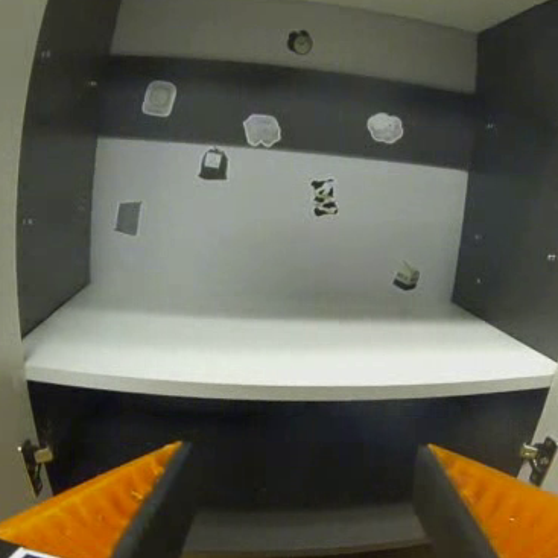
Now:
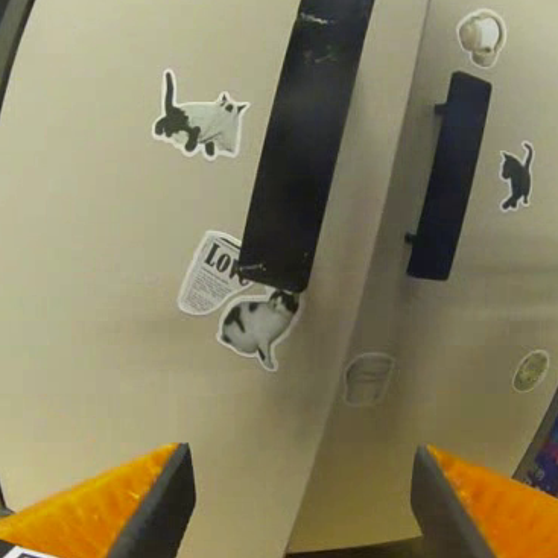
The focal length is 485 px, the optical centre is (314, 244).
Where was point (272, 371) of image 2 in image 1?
moved
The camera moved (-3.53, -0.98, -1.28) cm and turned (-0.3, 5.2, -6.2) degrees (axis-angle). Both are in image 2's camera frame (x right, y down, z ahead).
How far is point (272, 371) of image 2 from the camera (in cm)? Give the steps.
In image 1: it moved, so can't triangulate
Depth by eye: about 25.3 cm
